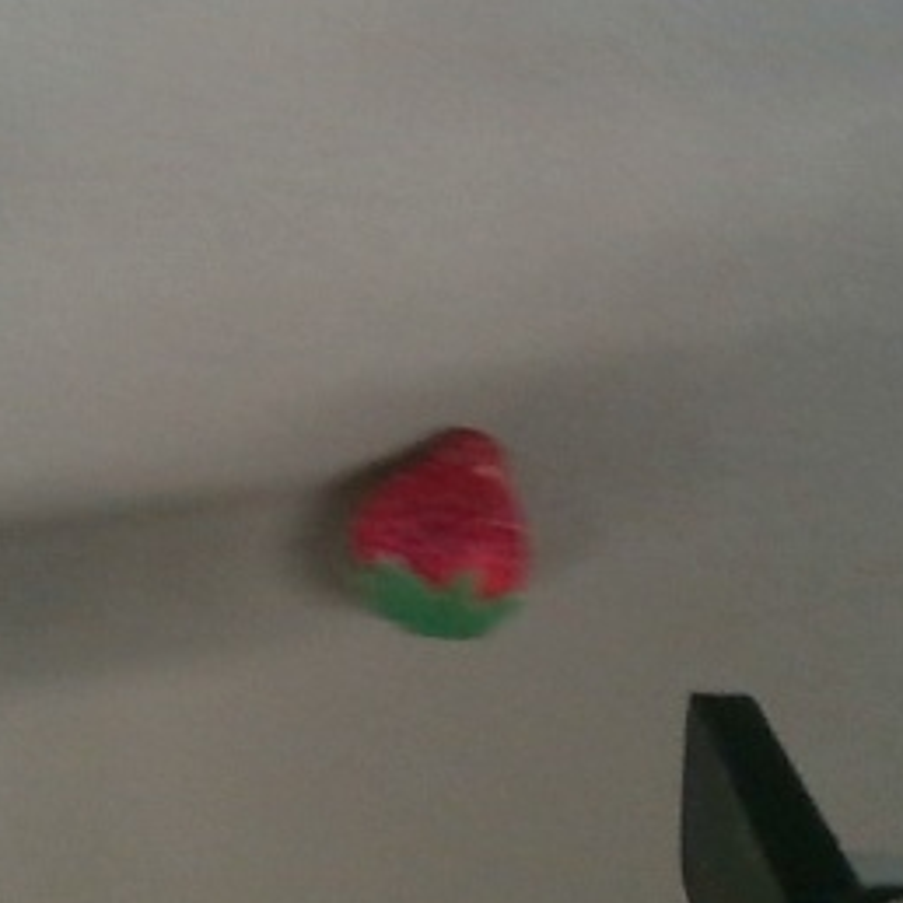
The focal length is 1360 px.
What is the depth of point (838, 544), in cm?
26.7
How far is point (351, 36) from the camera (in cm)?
23.5
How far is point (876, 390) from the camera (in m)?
0.260
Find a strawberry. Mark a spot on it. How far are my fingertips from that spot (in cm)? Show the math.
Where the fingertips would meet: at (286, 770), depth: about 16.4 cm
Strawberry: at (442, 540), depth: about 23.5 cm
Ahead = object depth - fingertip depth = 23.5 - 16.4 = 7.1 cm
Right of the fingertips: about 2.3 cm
Down from the fingertips: about -1.3 cm
Distance = sqrt(ahead^2 + right^2 + down^2) = sqrt(7.1^2 + 2.3^2 + (-1.3)^2) = 7.6 cm
